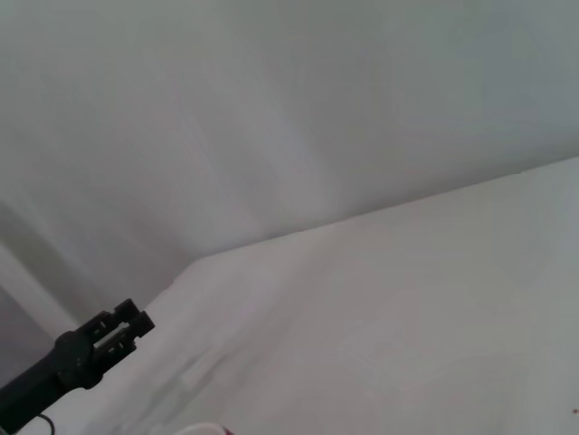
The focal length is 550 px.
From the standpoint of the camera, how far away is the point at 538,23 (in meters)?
0.43

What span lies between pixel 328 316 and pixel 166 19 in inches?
14.11

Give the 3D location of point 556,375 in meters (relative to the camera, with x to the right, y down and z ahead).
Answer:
(0.134, 0.081, 0.285)

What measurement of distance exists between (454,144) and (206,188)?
1.160 ft

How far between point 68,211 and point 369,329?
2.410 ft

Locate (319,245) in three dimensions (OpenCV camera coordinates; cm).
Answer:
(2.8, 3.1, 63.7)

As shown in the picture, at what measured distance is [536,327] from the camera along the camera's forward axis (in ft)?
1.05

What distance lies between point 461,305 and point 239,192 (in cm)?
39.9

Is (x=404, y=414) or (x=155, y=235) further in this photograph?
(x=155, y=235)

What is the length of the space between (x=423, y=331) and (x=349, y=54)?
0.27 metres

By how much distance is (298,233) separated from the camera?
718mm

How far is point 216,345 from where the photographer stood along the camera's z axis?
590mm

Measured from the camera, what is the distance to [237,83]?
1.970 ft

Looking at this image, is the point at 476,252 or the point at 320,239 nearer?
the point at 476,252

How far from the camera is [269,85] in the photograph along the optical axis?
582mm

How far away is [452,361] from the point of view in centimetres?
34.1

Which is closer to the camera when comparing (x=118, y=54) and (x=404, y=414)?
(x=404, y=414)

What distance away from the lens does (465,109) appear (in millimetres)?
497

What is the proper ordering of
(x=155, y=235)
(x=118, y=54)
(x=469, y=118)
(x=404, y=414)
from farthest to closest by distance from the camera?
1. (x=155, y=235)
2. (x=118, y=54)
3. (x=469, y=118)
4. (x=404, y=414)

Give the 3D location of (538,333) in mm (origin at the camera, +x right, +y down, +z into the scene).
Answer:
(139, 65, 316)

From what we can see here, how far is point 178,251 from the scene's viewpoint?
0.89 m

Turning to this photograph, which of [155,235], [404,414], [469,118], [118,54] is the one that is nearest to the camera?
[404,414]

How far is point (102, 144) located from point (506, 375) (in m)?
0.66
